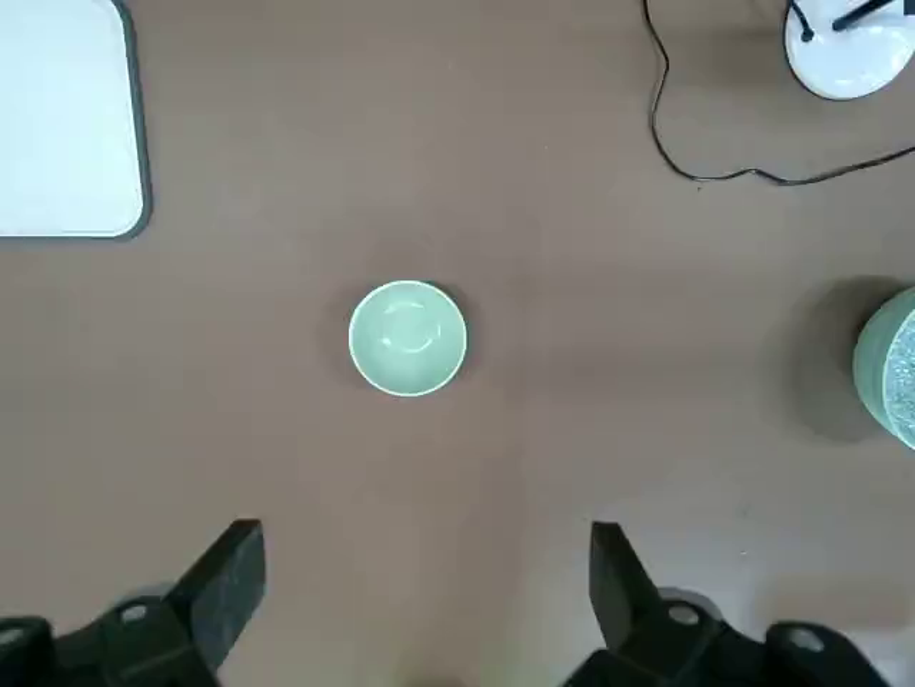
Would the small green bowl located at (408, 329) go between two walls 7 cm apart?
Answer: nope
